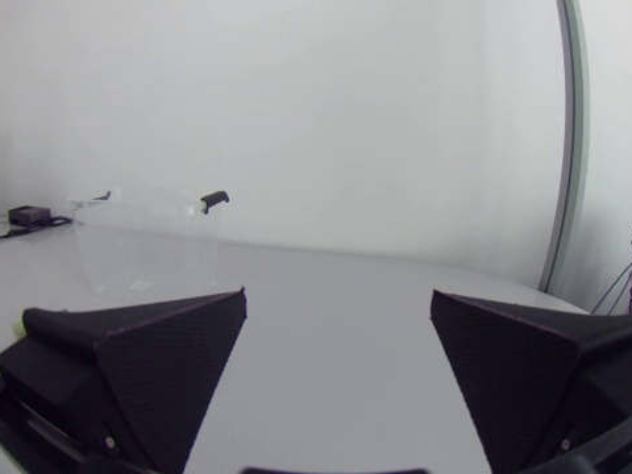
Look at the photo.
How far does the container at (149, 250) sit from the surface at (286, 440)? Roughly 33.2cm.
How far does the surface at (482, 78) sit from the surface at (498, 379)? Roughly 87.6cm.
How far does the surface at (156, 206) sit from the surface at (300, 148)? Roughly 46.1cm.
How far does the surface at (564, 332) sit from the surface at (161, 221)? Roughly 44.3cm.
